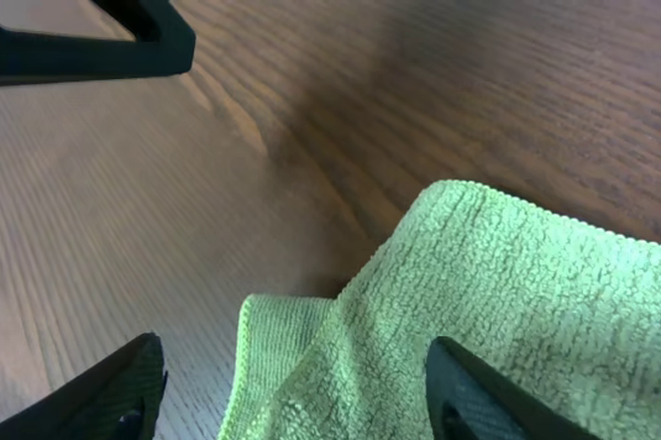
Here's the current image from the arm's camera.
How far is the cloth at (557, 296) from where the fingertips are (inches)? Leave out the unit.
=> 3.8
